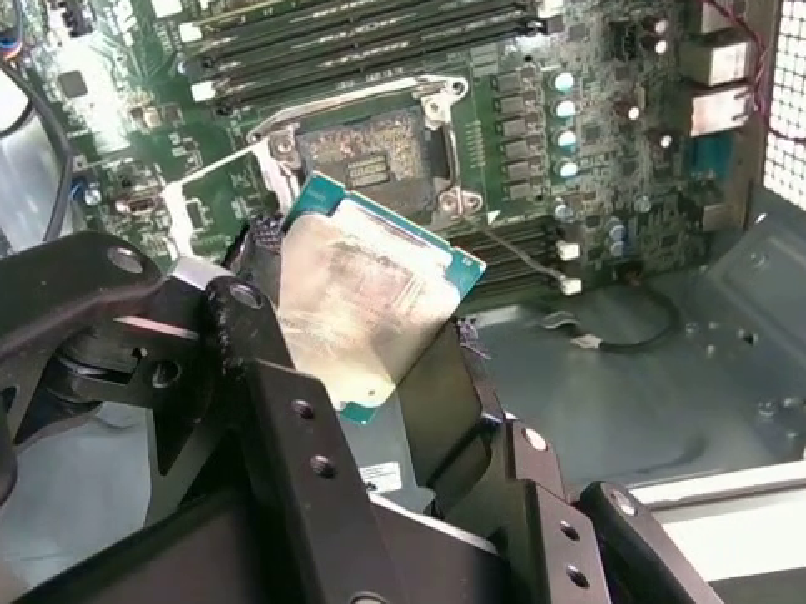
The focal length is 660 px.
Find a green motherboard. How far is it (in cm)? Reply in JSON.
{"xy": [540, 97], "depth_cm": 29.8}
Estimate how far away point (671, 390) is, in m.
0.278
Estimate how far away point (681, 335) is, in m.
0.301
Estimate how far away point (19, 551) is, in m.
0.291
